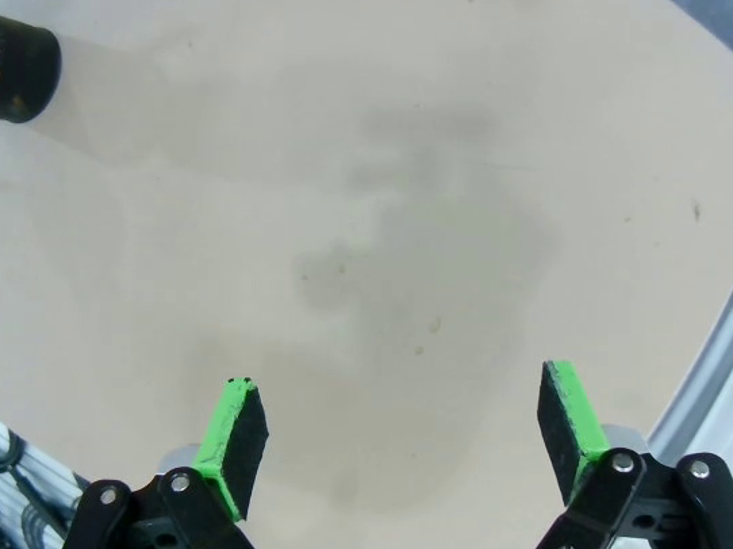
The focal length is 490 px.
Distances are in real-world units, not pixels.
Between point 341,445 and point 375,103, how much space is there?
25.4 cm

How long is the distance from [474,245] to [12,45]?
357 millimetres

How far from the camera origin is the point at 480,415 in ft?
1.184

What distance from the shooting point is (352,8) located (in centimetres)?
30.1

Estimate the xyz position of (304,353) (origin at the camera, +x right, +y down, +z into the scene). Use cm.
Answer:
(-4.5, 5.7, 35.1)

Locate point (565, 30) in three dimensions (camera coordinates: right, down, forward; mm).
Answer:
(140, -174, 300)

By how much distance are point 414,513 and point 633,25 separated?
1.411ft

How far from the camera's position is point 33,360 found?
35.9 cm

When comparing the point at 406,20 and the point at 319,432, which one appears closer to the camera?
the point at 406,20

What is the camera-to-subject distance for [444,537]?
0.389m

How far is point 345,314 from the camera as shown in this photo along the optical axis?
0.344m

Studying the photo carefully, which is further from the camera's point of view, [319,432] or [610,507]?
[319,432]

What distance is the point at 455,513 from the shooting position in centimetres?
38.2

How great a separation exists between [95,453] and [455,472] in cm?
31.7

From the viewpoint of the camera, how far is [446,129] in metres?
0.318

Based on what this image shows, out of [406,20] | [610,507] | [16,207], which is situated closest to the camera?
[610,507]

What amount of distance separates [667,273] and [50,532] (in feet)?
2.760

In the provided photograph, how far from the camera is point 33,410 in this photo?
37.0 cm

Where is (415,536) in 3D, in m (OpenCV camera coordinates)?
(0.041, 0.230, 0.389)

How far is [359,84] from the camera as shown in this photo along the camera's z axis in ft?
1.025

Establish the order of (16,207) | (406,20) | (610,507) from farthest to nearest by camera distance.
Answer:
(16,207), (406,20), (610,507)

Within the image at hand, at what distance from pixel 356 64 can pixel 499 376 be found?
24.7 centimetres

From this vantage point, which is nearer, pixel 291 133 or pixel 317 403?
pixel 291 133
